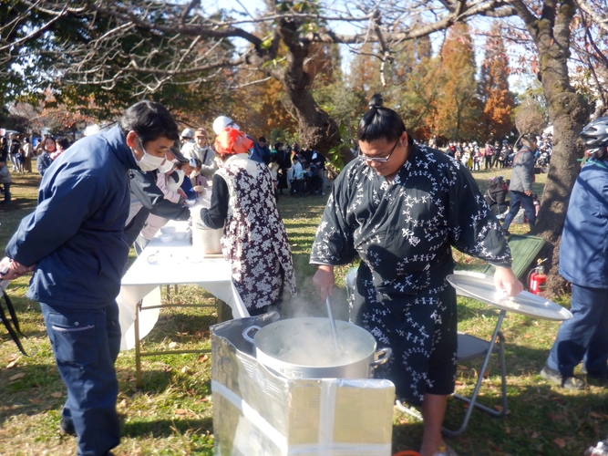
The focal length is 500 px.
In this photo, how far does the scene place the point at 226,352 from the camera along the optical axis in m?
2.06

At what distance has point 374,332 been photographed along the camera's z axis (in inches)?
101

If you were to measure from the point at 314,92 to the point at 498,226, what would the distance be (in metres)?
19.5

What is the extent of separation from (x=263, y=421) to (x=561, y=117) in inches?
187

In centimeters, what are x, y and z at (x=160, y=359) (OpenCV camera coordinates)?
(-115, 105, 403)

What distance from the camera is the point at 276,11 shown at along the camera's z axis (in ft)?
14.7

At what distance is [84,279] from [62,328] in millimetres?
246

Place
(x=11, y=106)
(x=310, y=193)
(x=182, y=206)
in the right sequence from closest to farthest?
(x=182, y=206) → (x=310, y=193) → (x=11, y=106)

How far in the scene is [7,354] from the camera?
4160 mm

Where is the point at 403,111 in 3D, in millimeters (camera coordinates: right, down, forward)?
(3314, -3876, 16797)

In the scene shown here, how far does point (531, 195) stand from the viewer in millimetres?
9320

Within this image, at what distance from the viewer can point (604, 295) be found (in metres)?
3.29

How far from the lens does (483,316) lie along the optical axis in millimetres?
4906

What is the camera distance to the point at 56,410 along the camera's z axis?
3324mm

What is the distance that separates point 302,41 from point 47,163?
513 inches

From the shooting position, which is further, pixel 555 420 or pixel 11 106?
pixel 11 106

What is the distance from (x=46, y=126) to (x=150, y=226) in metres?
40.3

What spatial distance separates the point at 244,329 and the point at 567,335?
2359 millimetres

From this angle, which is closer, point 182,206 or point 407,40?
point 182,206

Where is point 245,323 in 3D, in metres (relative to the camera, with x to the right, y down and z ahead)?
(-0.27, 0.43, 2.29)

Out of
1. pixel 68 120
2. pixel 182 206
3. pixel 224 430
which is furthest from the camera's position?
pixel 68 120

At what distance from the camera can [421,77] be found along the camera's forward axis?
22.2m

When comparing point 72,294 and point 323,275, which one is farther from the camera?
point 323,275
